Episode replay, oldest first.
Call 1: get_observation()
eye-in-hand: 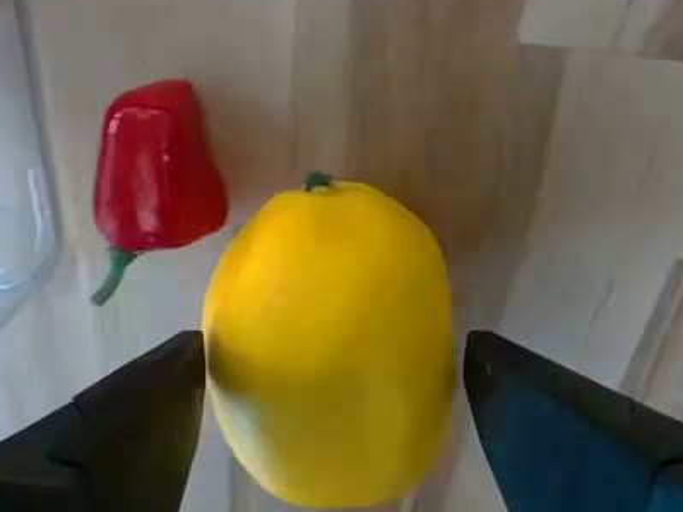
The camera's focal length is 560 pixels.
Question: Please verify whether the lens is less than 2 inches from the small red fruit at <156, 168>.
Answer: no

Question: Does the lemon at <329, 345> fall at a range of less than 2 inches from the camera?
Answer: no

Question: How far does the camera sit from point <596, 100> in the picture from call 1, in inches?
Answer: About 4.4 inches from the camera.

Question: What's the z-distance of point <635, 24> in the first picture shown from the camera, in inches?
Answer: That's 4.1 inches.

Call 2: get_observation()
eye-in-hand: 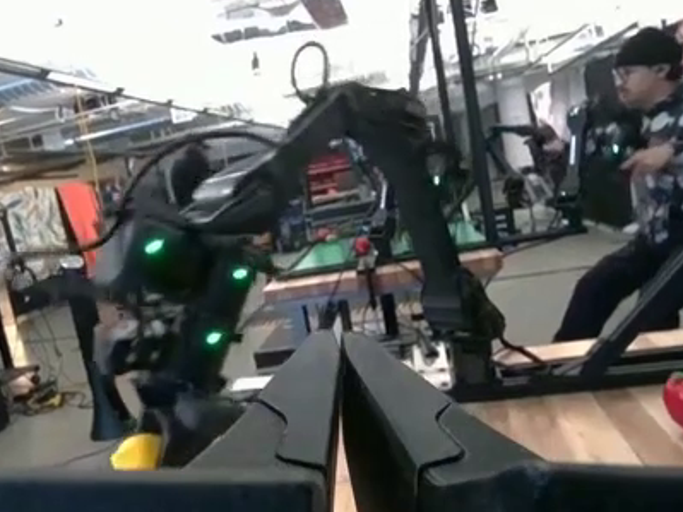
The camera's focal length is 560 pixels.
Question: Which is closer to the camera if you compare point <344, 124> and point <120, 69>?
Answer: Point <344, 124>, I think.

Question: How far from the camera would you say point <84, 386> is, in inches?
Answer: Approximately 143.4 inches.

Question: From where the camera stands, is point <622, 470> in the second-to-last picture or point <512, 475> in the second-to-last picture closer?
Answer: The nearer one is point <622, 470> in the second-to-last picture.

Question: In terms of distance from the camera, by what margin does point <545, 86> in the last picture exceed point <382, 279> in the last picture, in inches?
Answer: My estimate is 121.7 inches.

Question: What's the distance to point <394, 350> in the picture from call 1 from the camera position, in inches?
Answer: Around 3.8 inches.

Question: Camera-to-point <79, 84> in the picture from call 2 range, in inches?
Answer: Maybe 186.7 inches.

